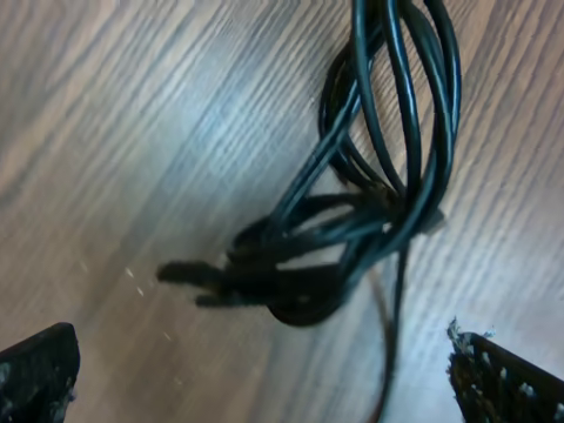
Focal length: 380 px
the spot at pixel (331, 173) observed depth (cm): 20.1
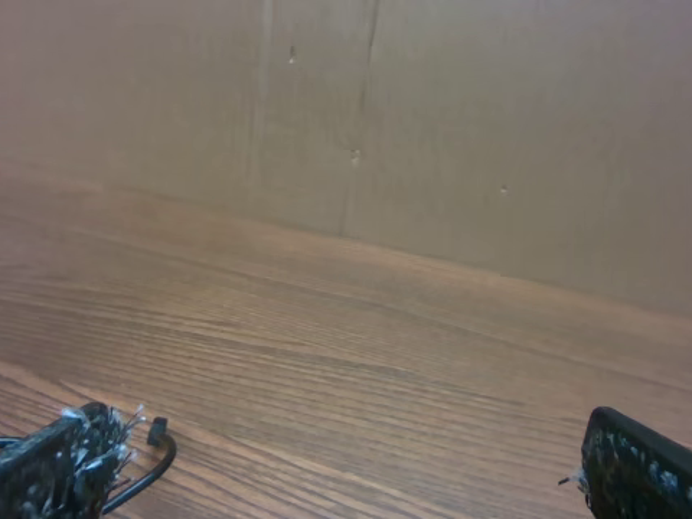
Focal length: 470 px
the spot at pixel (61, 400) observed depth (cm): 33.1
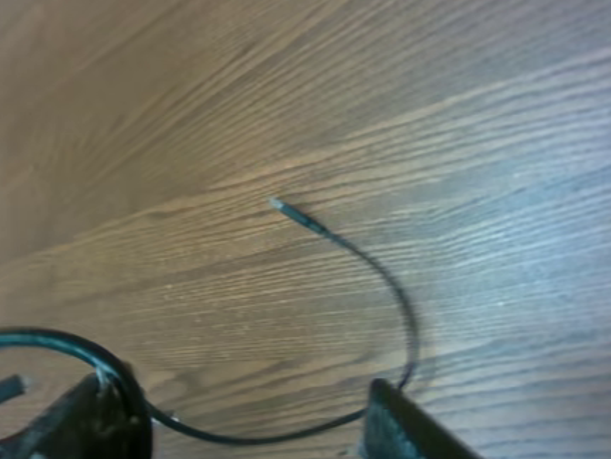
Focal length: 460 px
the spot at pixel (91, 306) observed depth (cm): 49.0
